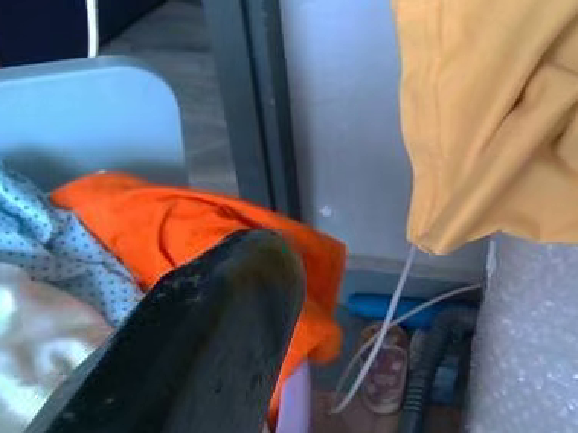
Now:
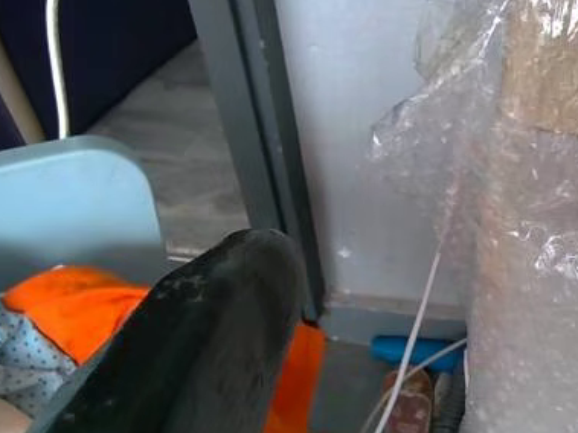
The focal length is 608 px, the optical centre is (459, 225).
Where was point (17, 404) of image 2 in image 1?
[67, 291]
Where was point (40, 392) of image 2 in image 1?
[87, 284]
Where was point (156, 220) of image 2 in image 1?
[181, 138]
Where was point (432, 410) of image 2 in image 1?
[408, 363]
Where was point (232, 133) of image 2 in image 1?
[225, 84]
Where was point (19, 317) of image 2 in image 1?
[66, 214]
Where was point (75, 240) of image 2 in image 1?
[107, 153]
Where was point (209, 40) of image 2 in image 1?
out of view
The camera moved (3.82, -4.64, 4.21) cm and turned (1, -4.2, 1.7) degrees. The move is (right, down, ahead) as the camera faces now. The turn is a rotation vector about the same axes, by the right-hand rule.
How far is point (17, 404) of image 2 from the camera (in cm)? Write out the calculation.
In image 1: (67, 291)
Lens distortion: too large to triangulate
Depth: about 33.2 cm
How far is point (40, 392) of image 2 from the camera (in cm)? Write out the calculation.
In image 1: (87, 284)
Lens distortion: small
With the camera's turn undone = (87, 284) rotated by (-1, 4.2, -1.7) degrees = (147, 302)
Disparity in x = 147 - 40 = 107 px
Pixels from centre = 147 - 459 = -312 px
Depth = (focal length * move right - pixels from centre * move ahead) / disparity = (608 * 3.82 - (-312) * 4.21) / 107 = (2322.56 - (-1313.52)) / 107 = 3636.08 / 107 = 34.0 cm
